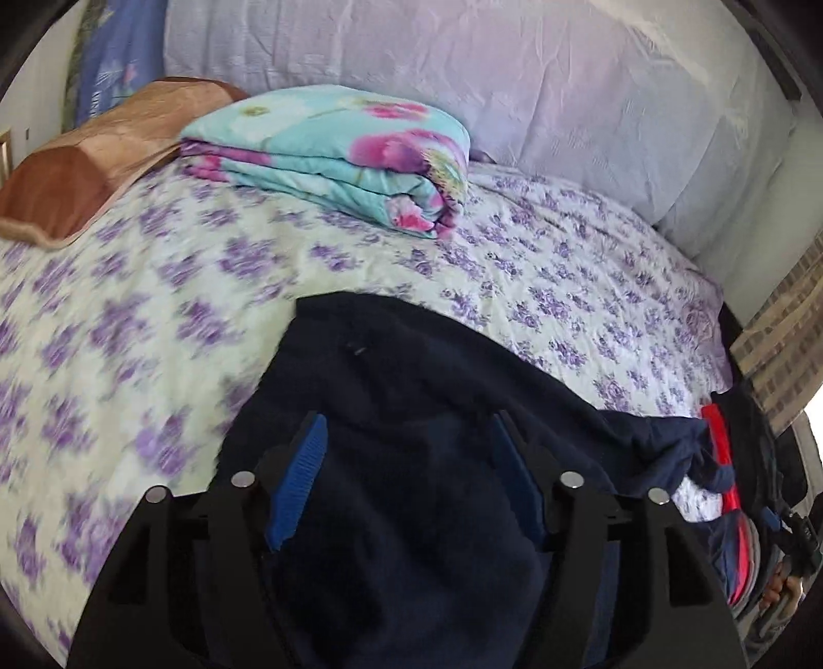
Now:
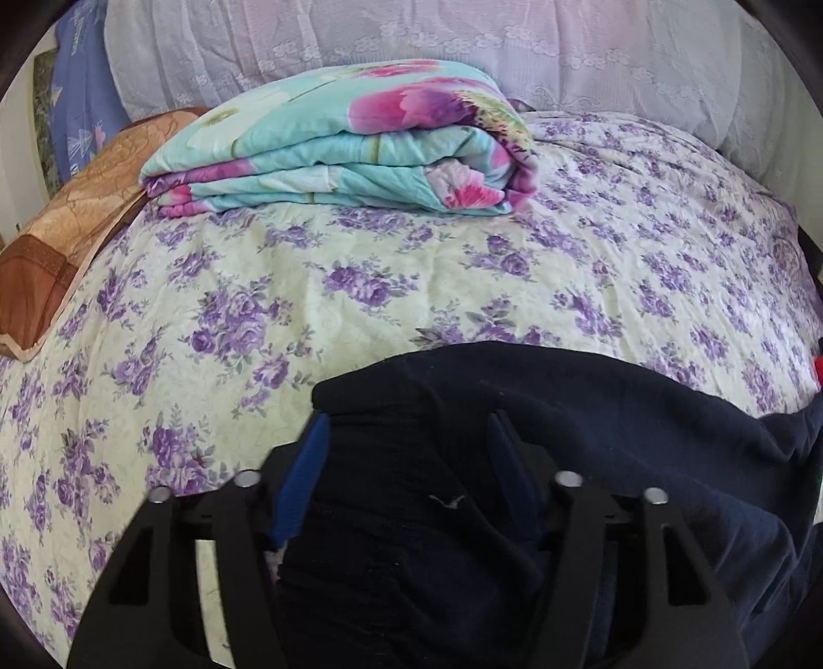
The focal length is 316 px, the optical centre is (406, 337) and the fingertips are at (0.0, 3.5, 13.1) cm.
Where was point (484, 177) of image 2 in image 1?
[422, 211]
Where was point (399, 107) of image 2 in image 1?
[382, 153]
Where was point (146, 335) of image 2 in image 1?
[184, 252]
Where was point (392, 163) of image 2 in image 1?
[366, 188]
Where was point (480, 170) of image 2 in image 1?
[421, 206]
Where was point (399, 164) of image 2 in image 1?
[371, 190]
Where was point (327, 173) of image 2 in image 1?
[323, 183]
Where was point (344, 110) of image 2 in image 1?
[347, 144]
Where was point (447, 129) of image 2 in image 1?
[407, 175]
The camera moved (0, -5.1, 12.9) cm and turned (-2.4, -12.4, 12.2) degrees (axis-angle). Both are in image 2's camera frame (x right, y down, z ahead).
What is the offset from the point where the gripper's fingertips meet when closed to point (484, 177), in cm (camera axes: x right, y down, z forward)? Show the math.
Match in image 1: (422, 211)
Lens distortion: too large to triangulate
Depth ≈ 22.7 cm
Right of the camera ≈ 6.3 cm
Down from the camera ≈ -13.0 cm
From the fingertips = (right, down, depth) − fingertips = (6.3, -13.0, 22.7) − (0.0, 3.5, 13.1) = (6.3, -16.5, 9.6) cm
Between the fingers? no
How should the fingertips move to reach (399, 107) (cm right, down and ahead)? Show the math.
Match in image 1: (382, 153)
Lens distortion: too large to triangulate
Depth ≈ 20.5 cm
Right of the camera ≈ -0.6 cm
Down from the camera ≈ -18.5 cm
From the fingertips = (right, down, depth) − fingertips = (-0.6, -18.5, 20.5) − (0.0, 3.5, 13.1) = (-0.6, -22.0, 7.4) cm
Between the fingers? no
